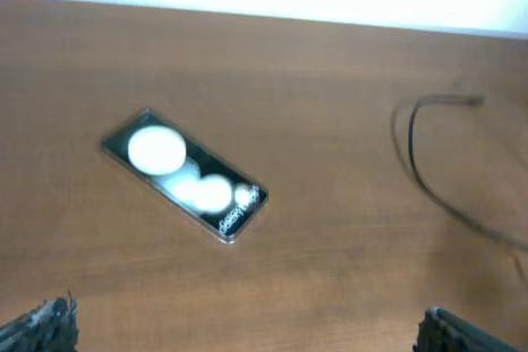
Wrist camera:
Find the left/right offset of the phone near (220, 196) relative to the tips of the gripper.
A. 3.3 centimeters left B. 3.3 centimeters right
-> A. 3.3 centimeters left
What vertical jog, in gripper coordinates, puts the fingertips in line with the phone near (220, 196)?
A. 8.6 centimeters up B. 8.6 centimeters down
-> B. 8.6 centimeters down
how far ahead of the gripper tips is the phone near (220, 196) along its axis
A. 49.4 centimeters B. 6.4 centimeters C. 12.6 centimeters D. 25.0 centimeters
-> D. 25.0 centimeters
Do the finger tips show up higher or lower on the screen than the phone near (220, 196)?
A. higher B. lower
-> B. lower
